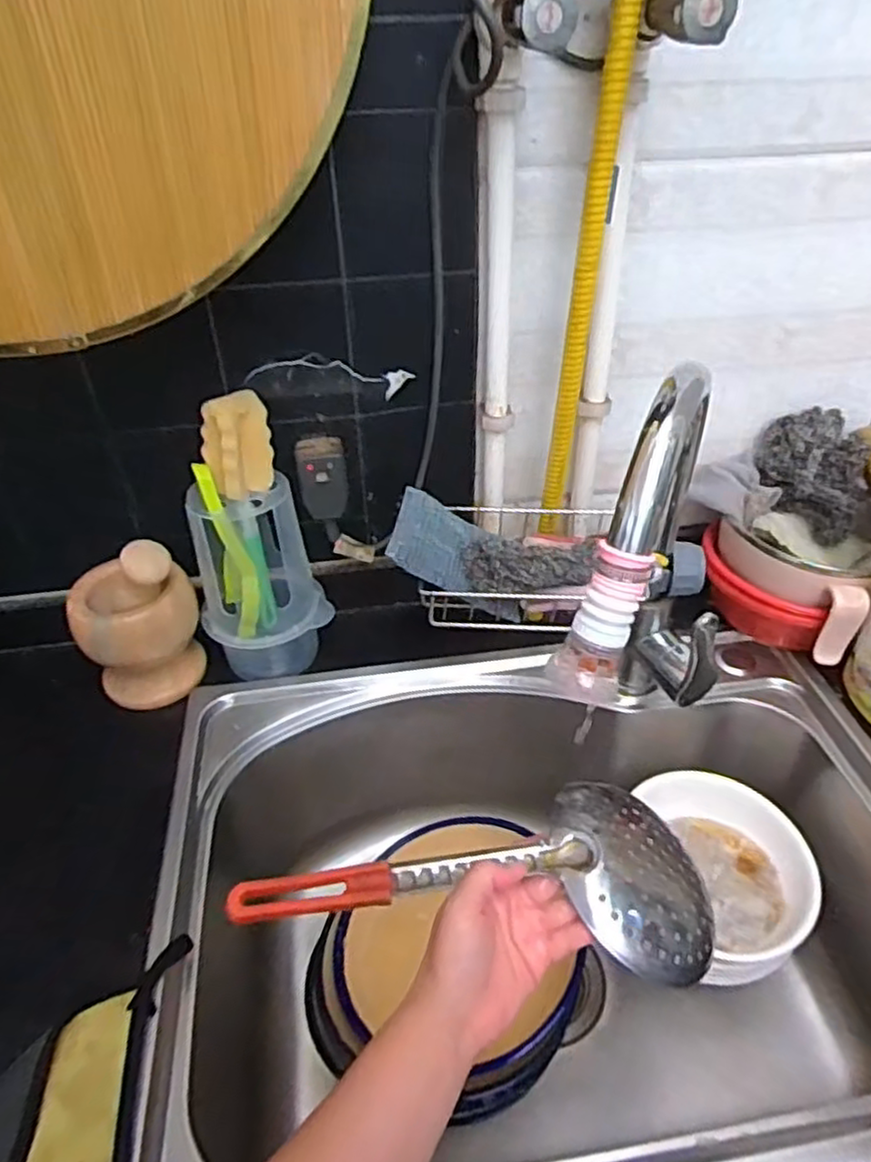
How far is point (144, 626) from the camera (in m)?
0.60
